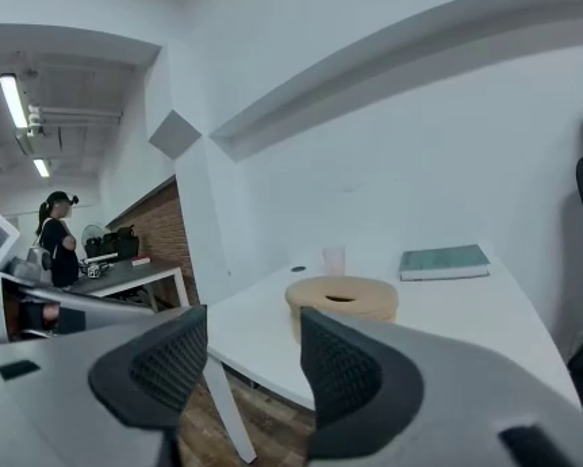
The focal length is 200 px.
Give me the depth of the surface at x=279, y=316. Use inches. 20.5
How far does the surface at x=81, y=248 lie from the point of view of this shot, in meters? 3.797
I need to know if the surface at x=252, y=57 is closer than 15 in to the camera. no
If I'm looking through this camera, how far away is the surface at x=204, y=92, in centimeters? 86.9
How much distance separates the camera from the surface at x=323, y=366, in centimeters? 9.5
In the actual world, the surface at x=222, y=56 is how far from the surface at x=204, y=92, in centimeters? 21.8
